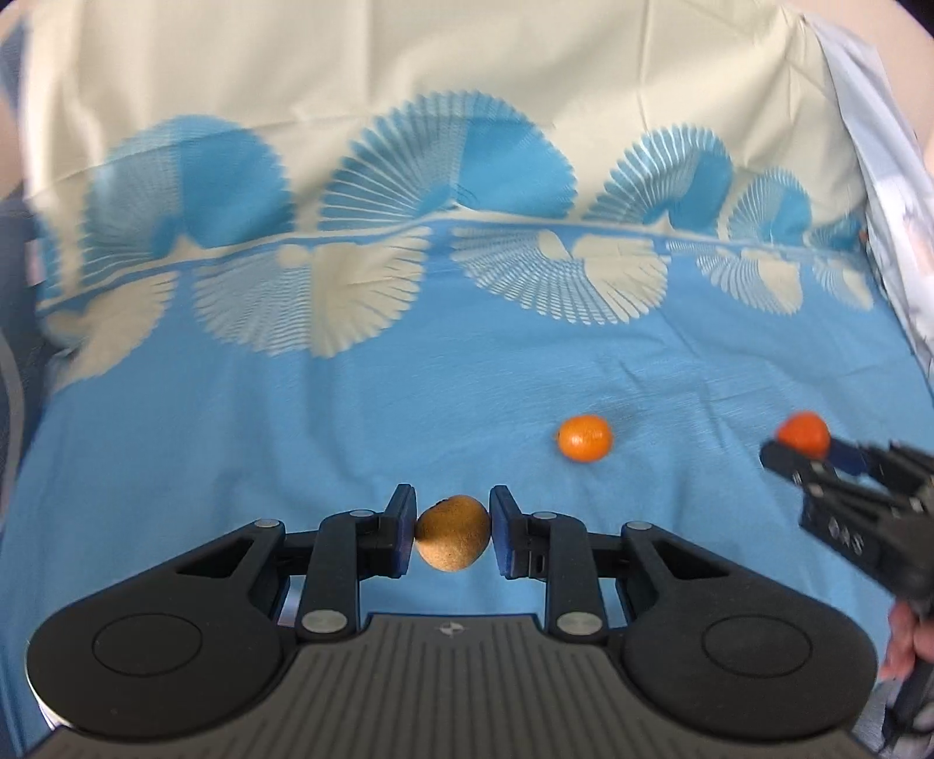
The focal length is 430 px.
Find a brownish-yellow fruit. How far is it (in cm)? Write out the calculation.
Position in the image: (452, 533)
Edges: (422, 556), (485, 509)
Size in pixels = √((485 - 422)² + (556 - 509)²) = 79 px
Actual size ≈ 2.6 cm
Distance from the camera = focal length · actual size / size in pixels = 430 · 2.6 / 79 = 14.2 cm
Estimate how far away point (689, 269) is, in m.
0.460
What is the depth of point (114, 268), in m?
0.344
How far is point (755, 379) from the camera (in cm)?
36.2
